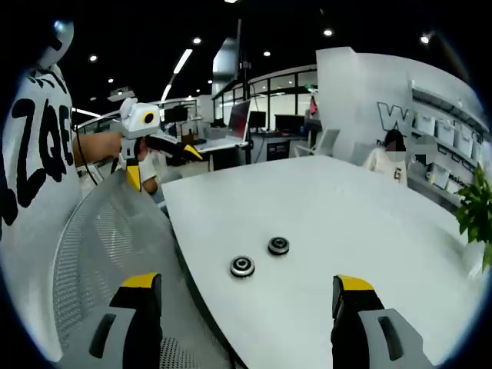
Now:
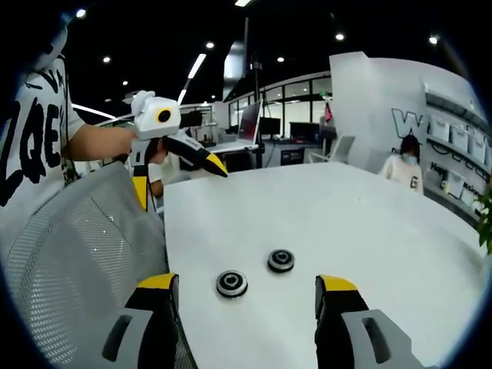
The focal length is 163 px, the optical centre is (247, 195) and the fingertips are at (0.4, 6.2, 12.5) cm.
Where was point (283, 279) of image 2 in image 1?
[282, 261]
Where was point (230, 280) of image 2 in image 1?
[241, 263]
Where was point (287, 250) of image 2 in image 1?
[283, 238]
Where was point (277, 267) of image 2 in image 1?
[276, 251]
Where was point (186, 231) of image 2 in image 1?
[192, 223]
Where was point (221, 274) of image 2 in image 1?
[234, 258]
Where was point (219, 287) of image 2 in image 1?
[232, 269]
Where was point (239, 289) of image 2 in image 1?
[248, 270]
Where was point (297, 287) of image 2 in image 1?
[294, 268]
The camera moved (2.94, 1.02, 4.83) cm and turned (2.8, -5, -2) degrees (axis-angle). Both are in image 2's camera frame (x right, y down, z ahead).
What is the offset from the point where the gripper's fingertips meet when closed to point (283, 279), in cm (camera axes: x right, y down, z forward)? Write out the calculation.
Same point in image 1: (282, 261)
Lens distortion: too large to triangulate
Depth by eye: about 21.3 cm
Right of the camera: about 5.2 cm
Down from the camera: about 12.4 cm
From the fingertips = (right, down, depth) - fingertips = (5.2, 12.4, 21.3) - (0.4, 6.2, 12.5) = (4.8, 6.2, 8.8) cm
Between the fingers? no
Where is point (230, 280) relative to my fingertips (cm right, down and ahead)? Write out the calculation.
Same point in image 1: (241, 263)
Lens distortion: small
Without the rotation = (241, 263) rotated by (-2.8, 5, 2) degrees = (253, 273)
Disparity in x = 253 - 230 = 23 px
Pixels from centre = 253 - 247 = 6 px
Depth = (focal length * move right - pixels from centre * move ahead) / disparity = (163 * 2.94 - 6 * 4.83) / 23 = (479.22 - 28.98) / 23 = 450.24 / 23 = 19.6 cm
Right of the camera: about -2.3 cm
Down from the camera: about 11.5 cm
From the fingertips = (right, down, depth) - fingertips = (-2.3, 11.5, 19.6) - (0.4, 6.2, 12.5) = (-2.7, 5.3, 7.1) cm
Between the fingers? no
